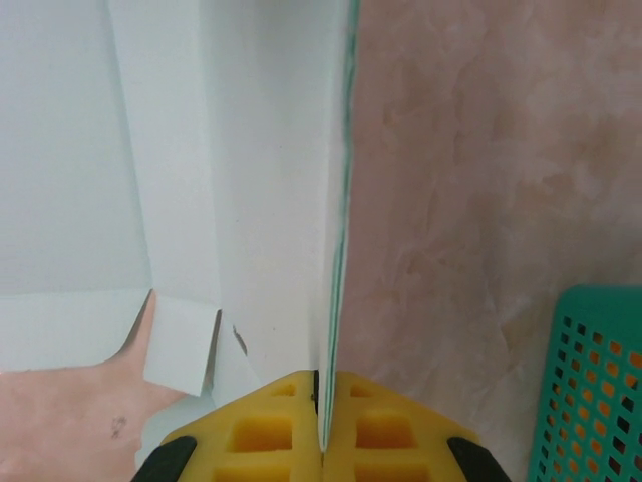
Taking depth into account, what's the distance between the box at (x=61, y=152) and the surface at (x=61, y=70)? (in cm) Tell me briefly. I get 3.7 centimetres.
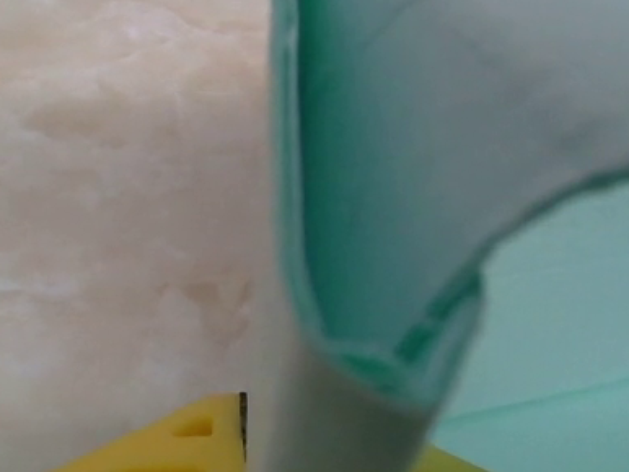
Taking depth into account, what's the distance between the surface at (x=204, y=248) and the surface at (x=70, y=220)? (in cm) Tell me briefly. I get 4.0 centimetres.
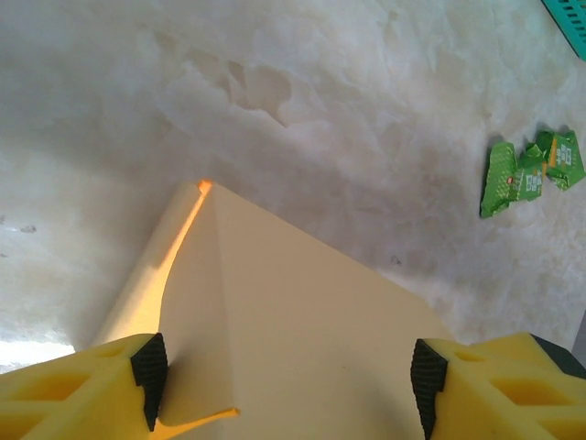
Taking depth into account, what's the distance between the surface at (x=440, y=27) and the green wrapper at (x=531, y=172)? (in cm) Tell me briefly. I get 15.9 centimetres.
